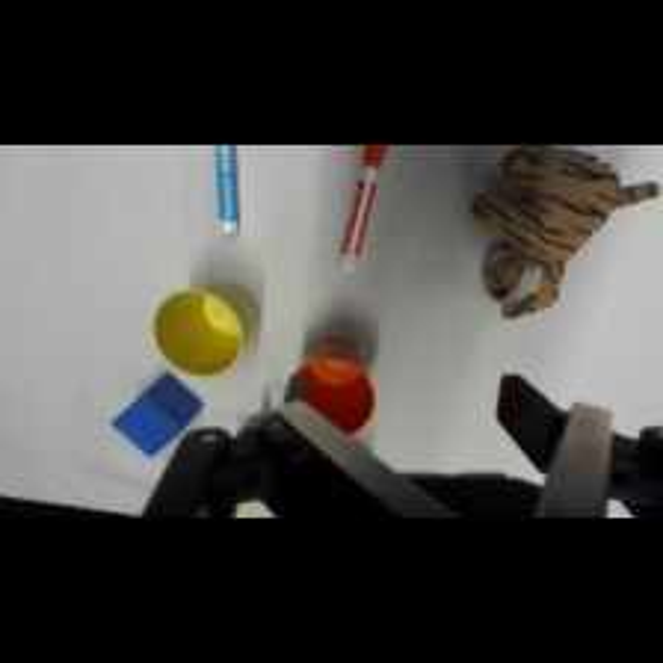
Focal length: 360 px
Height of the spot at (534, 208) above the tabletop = 5 centimetres
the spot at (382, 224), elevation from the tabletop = 0 centimetres
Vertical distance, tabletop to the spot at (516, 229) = 5 centimetres
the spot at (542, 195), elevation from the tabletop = 6 centimetres
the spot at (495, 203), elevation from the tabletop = 4 centimetres
